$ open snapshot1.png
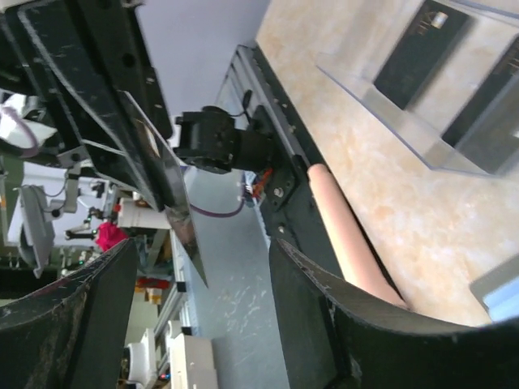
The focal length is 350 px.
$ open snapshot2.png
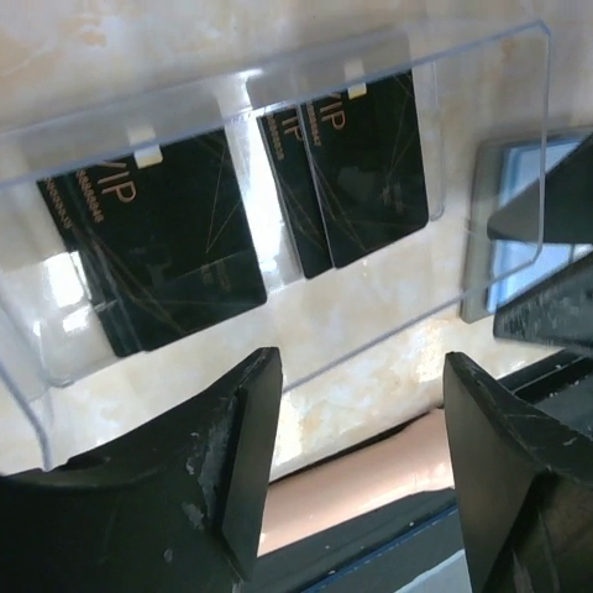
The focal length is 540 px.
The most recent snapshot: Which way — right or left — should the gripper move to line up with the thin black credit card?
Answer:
left
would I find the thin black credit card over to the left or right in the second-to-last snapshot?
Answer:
right
